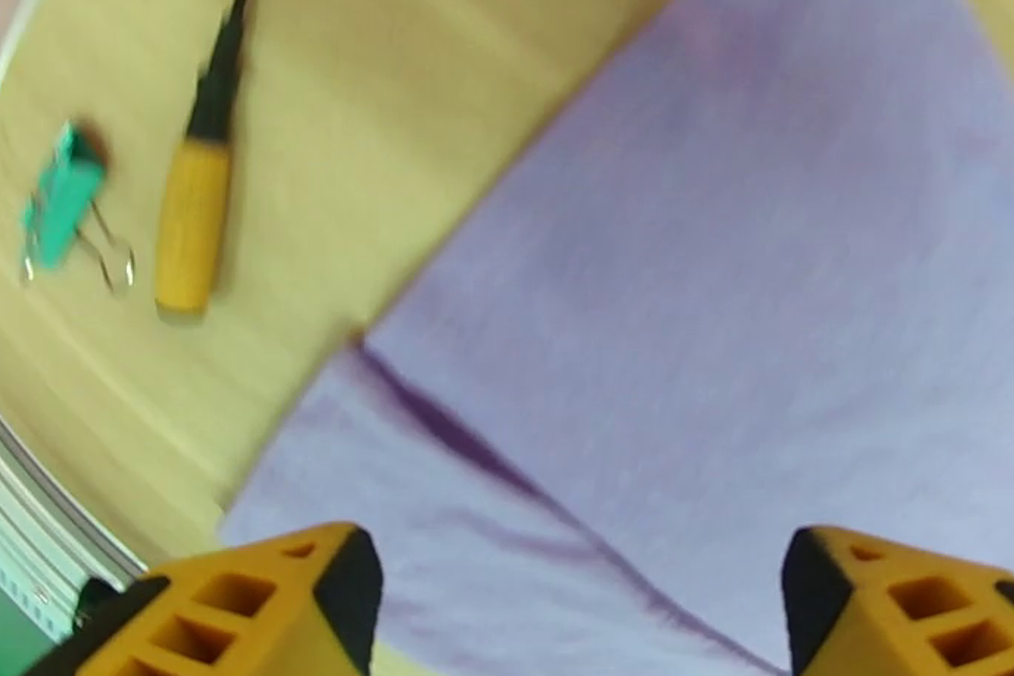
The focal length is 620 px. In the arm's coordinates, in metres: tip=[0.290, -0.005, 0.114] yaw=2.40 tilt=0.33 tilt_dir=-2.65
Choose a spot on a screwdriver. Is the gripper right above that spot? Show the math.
Screwdriver: pixel (192, 221)
Where the gripper would land: (540, 354)
Gap right in the image ≈ -0.108 m
Gap up in the image ≈ 0.046 m
Image right, in the arm's axes = (cos(yaw), sin(yaw)) = (cos(2.40), sin(2.40)) = (-0.737, 0.675)
Image up, in the arm's axes = (-sin(yaw), cos(yaw)) = (-0.675, -0.737)
Move = gap right × image right + gap up × image up = -0.108 × (-0.737, 0.675) + 0.046 × (-0.675, -0.737) = (0.049, -0.107) m
Goal = tip + move = (0.290, -0.005) + (0.049, -0.107) = (0.339, -0.112) m
Distance to move = √(0.049² + (-0.107)²) = 0.118 m
Lined up (within 0.02 m)? 0.118 ≥ 0.02, so no
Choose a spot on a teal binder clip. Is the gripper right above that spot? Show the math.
Teal binder clip: pixel (70, 183)
Where the gripper would land: (540, 354)
Gap right in the image ≈ -0.167 m
Gap up in the image ≈ 0.061 m
Image right, in the arm's axes = (cos(yaw), sin(yaw)) = (cos(2.40), sin(2.40)) = (-0.737, 0.675)
Image up, in the arm's axes = (-sin(yaw), cos(yaw)) = (-0.675, -0.737)
Move = gap right × image right + gap up × image up = -0.167 × (-0.737, 0.675) + 0.061 × (-0.675, -0.737) = (0.082, -0.158) m
Goal = tip + move = (0.290, -0.005) + (0.082, -0.158) = (0.372, -0.163) m
Distance to move = √(0.082² + (-0.158)²) = 0.178 m
Lined up (within 0.02 m)? 0.178 ≥ 0.02, so no
